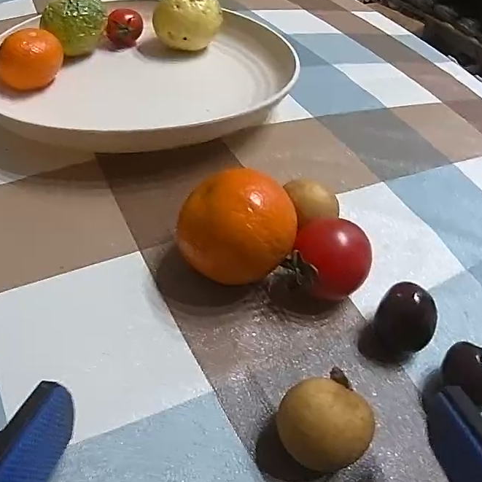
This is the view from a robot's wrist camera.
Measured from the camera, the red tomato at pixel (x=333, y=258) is 15.3 cm away.
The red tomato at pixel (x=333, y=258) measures 3.0 cm across.
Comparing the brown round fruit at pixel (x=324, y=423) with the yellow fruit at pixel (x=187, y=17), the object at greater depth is the yellow fruit.
